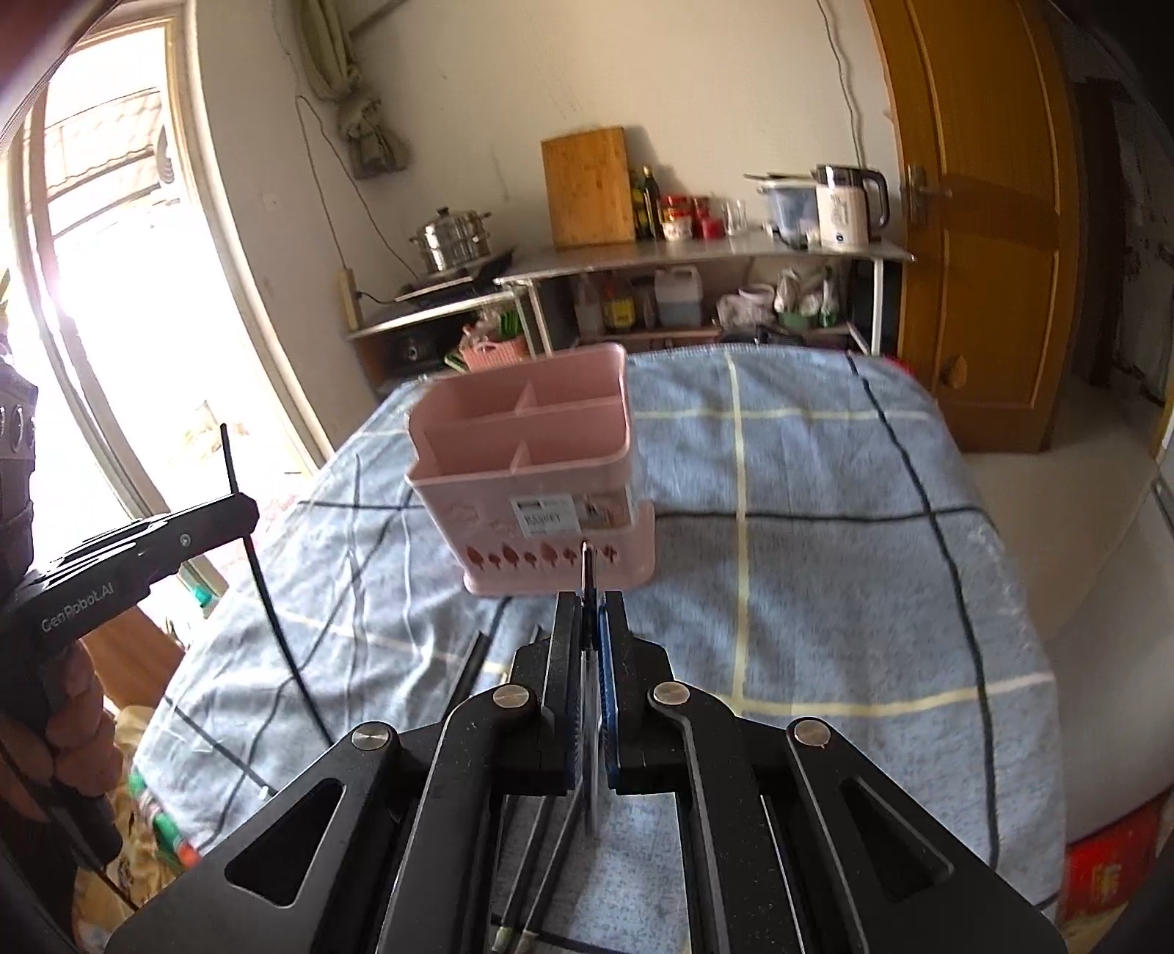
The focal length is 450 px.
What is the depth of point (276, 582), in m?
0.399
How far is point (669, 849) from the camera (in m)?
0.171
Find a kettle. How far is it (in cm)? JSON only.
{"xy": [850, 223], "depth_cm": 85.3}
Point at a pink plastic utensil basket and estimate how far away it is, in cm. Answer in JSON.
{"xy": [523, 472], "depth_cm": 25.8}
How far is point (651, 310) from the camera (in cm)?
150.2
